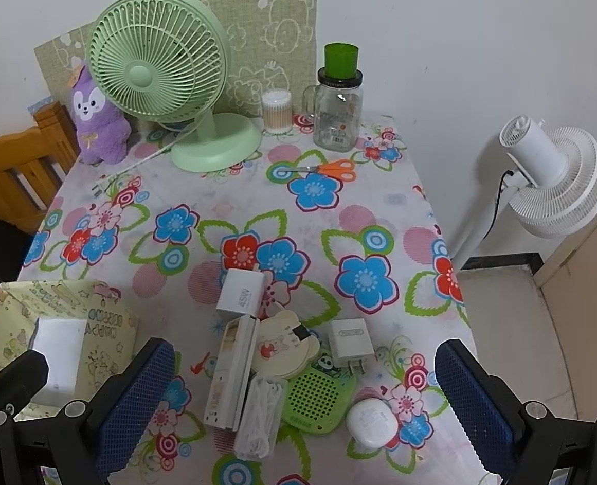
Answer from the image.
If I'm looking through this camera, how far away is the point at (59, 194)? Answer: 51.9 centimeters
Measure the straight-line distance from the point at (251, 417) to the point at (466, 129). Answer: 75.1 centimeters
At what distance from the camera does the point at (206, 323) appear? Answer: 35.8 centimeters
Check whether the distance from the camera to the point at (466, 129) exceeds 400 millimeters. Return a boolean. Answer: true
